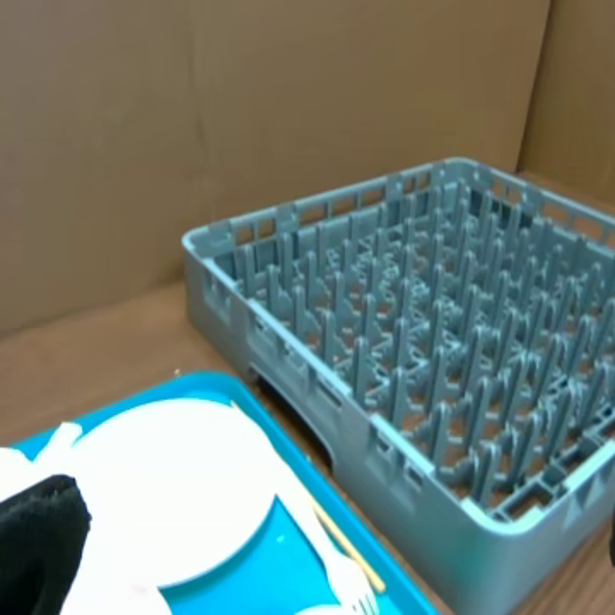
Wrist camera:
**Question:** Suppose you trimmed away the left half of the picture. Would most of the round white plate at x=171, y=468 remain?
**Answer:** No

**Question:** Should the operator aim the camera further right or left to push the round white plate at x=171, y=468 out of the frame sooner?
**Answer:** Right

